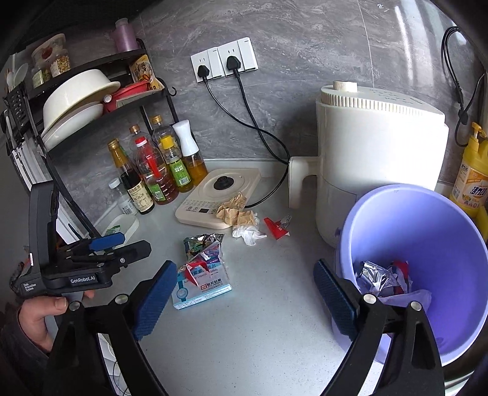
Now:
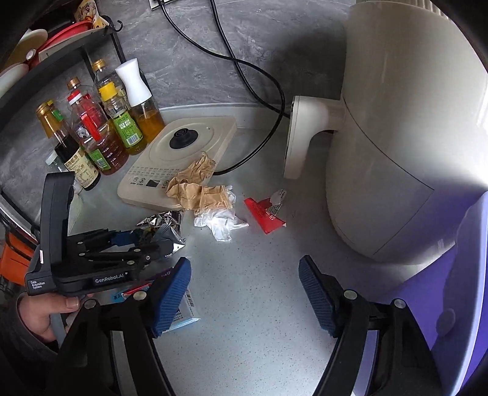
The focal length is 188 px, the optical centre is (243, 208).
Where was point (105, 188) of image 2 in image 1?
[160, 214]
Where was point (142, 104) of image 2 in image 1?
[192, 155]
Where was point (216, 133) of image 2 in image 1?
[246, 180]
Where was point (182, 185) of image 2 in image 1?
[227, 209]
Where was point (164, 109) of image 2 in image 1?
[207, 160]
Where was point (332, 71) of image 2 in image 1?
hidden
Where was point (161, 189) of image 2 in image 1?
[210, 214]
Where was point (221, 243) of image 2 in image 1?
[249, 246]
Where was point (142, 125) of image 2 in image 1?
[191, 170]
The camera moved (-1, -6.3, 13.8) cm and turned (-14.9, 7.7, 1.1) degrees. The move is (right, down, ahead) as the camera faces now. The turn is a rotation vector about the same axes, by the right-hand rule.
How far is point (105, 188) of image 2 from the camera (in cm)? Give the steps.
In image 1: (160, 214)
Lens distortion: too large to triangulate
Estimated depth ≈ 32.5 cm
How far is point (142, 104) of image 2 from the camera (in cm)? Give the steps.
In image 1: (192, 155)
Lens distortion: too large to triangulate
Estimated depth ≈ 30.4 cm
